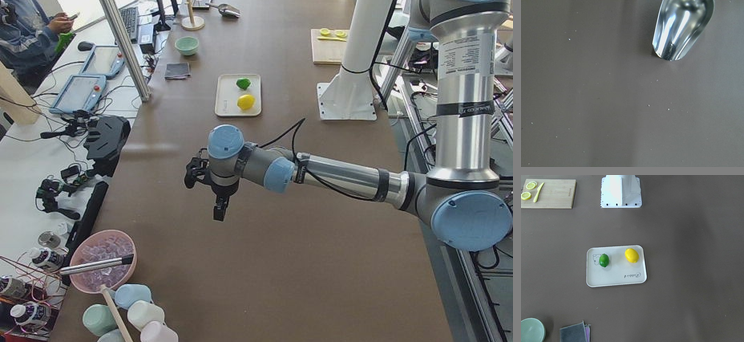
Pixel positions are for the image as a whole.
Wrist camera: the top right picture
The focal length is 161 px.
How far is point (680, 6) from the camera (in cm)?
31.3
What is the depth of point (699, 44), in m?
0.332
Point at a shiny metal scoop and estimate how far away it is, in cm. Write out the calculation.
Pixel: (681, 27)
Opposite edges: (656, 22), (701, 32)
Size in the image = sqrt((701 - 656)^2 + (32 - 22)^2) = 46 px
Real size ≈ 8.9 cm
Depth = focal length * real size / size in the image = 161 * 8.9 / 46 = 31.2 cm
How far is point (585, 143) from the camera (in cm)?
33.2
